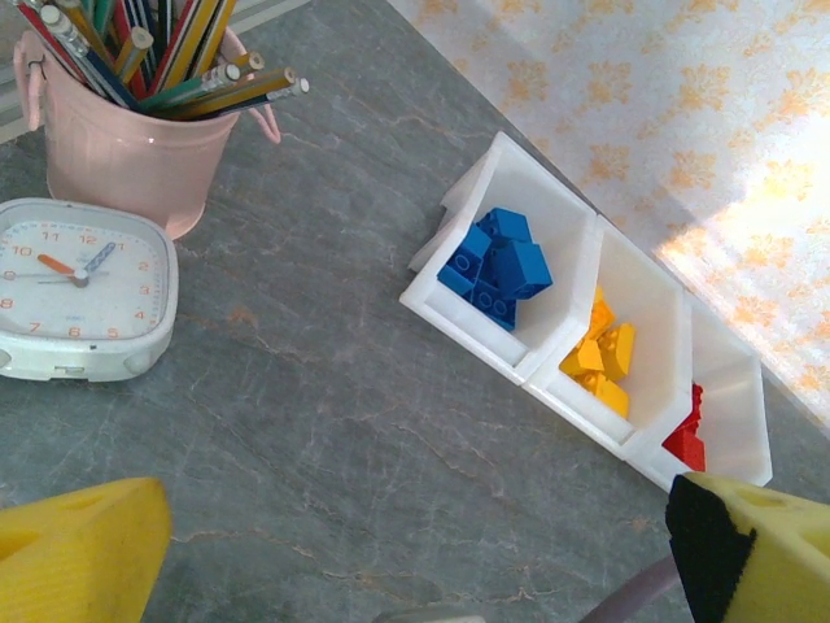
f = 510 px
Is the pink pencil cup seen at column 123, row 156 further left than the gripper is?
Yes

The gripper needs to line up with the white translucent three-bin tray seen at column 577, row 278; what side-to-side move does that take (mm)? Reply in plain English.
The side-to-side move that centers the gripper on the white translucent three-bin tray seen at column 577, row 278 is 131 mm to the right.

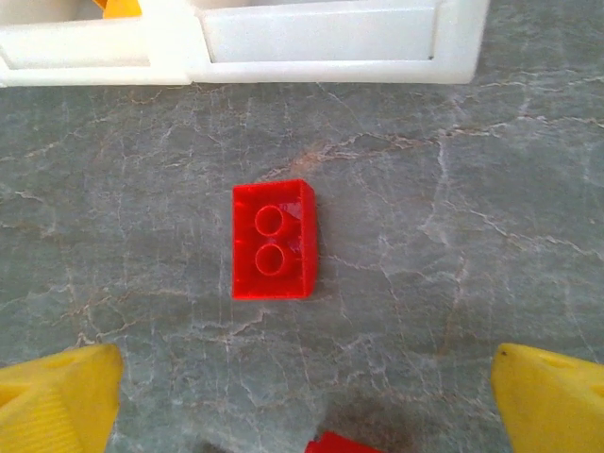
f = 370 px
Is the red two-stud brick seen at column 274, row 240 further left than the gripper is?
Yes

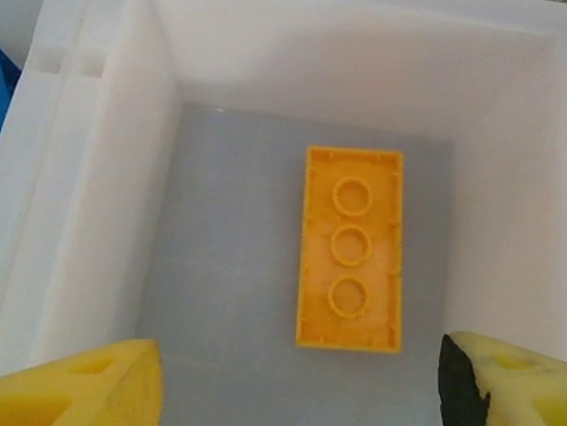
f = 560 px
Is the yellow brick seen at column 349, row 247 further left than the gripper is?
No

